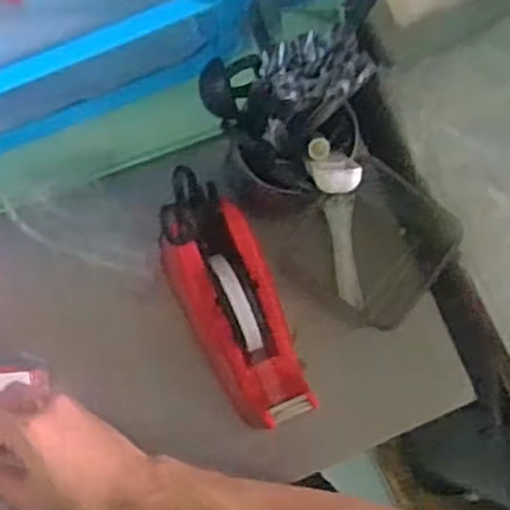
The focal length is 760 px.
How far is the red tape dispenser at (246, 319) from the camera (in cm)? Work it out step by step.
Endpoints: (218, 201), (317, 406)
Real size ≈ 19.1 cm
Apparent size = √((317 - 218)² + (406 - 201)²) = 228 px
Depth = focal length × real size / apparent size = 760 × 19.1 / 228 = 63.7 cm
